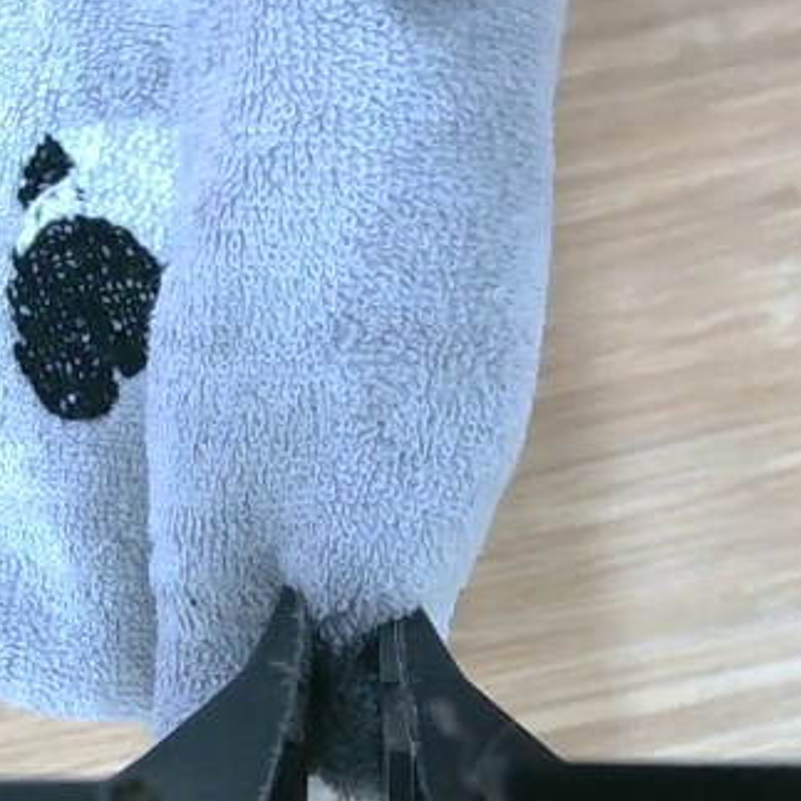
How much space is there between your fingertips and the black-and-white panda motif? 70 mm.
